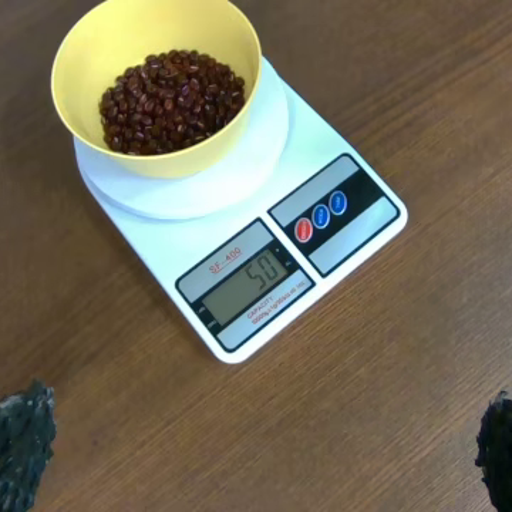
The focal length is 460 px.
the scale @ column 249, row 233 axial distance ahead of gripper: 0.196 meters
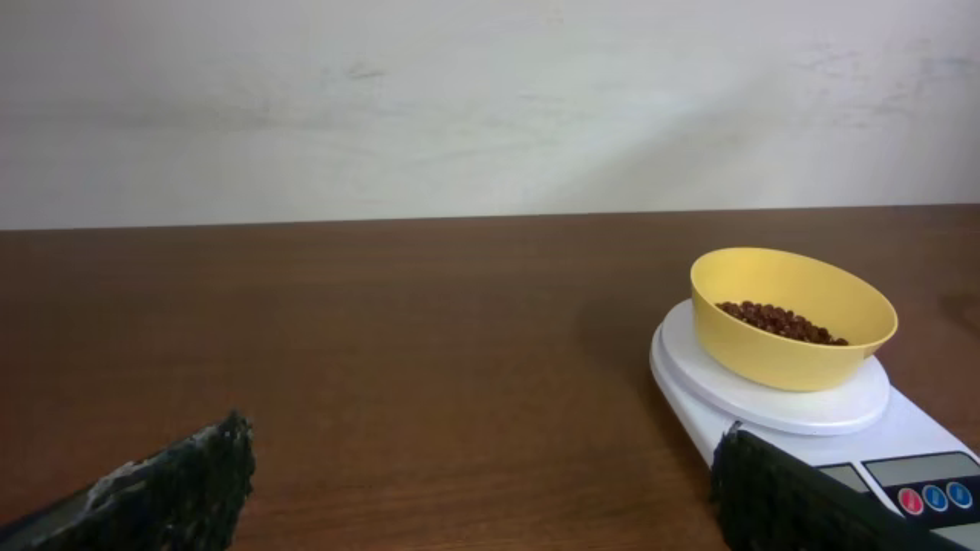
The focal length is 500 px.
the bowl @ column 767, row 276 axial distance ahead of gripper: 0.266 meters
